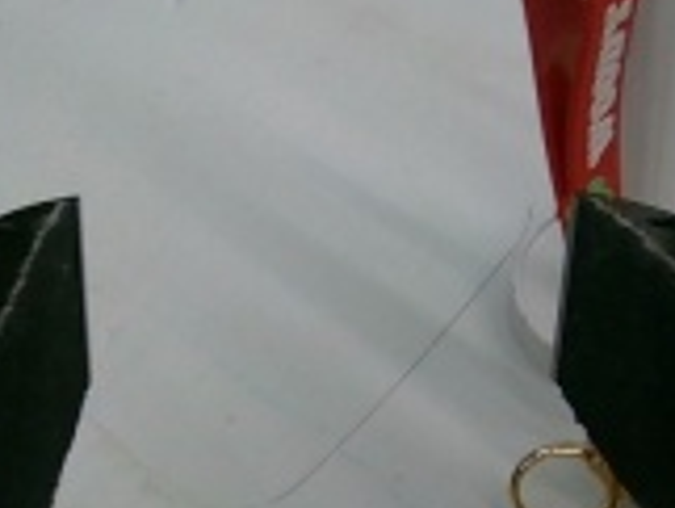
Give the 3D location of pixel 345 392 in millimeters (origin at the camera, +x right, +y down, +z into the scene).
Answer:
(1, 37, 249)

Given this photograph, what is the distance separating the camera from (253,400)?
9.94 inches

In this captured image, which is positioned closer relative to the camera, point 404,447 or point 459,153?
point 404,447

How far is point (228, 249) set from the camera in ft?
0.95

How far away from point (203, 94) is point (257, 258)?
86 millimetres

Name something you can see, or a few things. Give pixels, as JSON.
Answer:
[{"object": "gold ring", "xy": [563, 489]}]

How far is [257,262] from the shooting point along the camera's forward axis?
0.928 feet

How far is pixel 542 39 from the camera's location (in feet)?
0.51

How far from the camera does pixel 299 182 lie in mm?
301

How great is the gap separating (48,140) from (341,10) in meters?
0.12

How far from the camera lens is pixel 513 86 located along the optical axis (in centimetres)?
30.9

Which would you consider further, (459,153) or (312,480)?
(459,153)

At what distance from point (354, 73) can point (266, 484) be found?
0.515 feet

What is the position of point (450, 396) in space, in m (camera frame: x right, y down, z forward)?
(0.028, 0.037, 0.243)

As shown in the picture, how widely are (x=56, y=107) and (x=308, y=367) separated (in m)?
0.17

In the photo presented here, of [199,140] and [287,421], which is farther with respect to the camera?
[199,140]

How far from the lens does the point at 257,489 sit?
236 millimetres

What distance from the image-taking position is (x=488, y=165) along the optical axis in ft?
0.95
